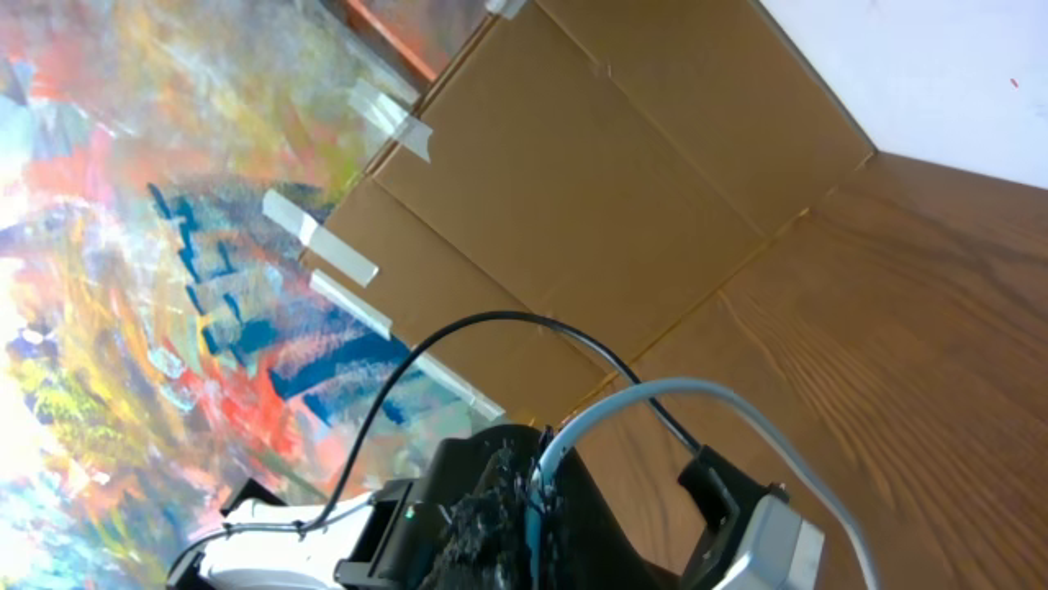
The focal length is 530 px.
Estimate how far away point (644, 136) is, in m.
0.86
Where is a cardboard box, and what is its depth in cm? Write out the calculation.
Location: (645, 136)
Edges: (467, 49), (690, 307)
Span in pixels = √((690 - 467)² + (307 - 49)²) = 341 px
True span ≈ 58.7 cm
Depth = focal length × true span / span in pixels = 530 × 58.7 / 341 = 91.2 cm
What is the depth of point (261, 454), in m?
1.12
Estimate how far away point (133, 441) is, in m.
1.11
